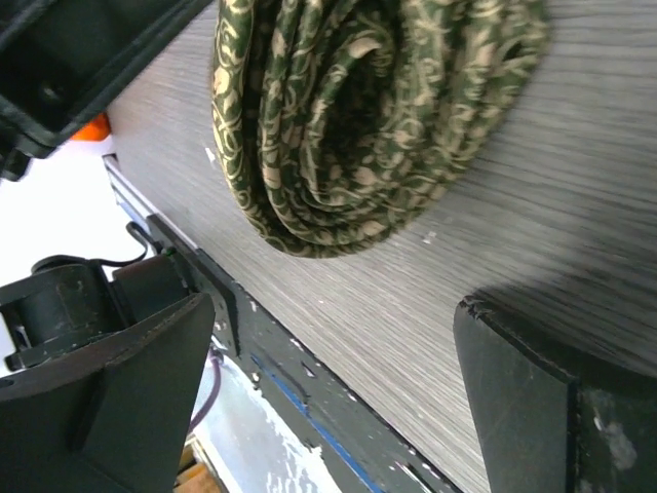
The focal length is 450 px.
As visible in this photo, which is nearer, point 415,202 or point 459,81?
point 459,81

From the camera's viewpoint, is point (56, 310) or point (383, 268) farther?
point (56, 310)

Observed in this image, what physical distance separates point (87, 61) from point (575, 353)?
13.5 cm

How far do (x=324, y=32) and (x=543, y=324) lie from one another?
97 mm

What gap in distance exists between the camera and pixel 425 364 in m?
0.178

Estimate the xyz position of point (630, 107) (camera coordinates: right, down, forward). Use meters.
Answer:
(0.062, -0.029, 0.089)

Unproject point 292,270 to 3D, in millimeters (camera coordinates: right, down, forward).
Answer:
(-20, 14, 252)

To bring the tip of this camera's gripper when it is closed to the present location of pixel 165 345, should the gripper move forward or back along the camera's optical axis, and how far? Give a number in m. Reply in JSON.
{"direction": "back", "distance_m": 0.038}

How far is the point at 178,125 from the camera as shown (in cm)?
32.9

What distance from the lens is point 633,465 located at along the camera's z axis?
0.059 meters

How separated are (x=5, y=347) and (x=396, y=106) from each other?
352 mm

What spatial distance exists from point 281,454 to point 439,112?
0.368 meters

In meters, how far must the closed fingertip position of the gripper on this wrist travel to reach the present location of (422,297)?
0.038

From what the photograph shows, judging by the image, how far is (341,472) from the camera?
292 mm

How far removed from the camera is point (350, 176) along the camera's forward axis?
12.1cm

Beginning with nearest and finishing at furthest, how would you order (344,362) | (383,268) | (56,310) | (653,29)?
(653,29), (383,268), (344,362), (56,310)

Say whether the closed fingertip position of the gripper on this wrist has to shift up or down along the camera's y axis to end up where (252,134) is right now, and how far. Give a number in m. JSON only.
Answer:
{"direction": "up", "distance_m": 0.047}

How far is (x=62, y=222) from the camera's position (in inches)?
25.15

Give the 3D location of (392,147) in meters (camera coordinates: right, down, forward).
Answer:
(0.017, -0.026, 0.115)

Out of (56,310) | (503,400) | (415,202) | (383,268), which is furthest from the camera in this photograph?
(56,310)

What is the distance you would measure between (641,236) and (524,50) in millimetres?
49

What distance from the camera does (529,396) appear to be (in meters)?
0.090

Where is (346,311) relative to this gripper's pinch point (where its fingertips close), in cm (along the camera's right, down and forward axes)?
(0.8, 1.2, 6.8)

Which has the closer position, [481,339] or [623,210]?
[623,210]

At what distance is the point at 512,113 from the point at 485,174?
1.9cm

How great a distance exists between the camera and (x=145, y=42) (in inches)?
4.52

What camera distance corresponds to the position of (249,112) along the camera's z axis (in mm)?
105
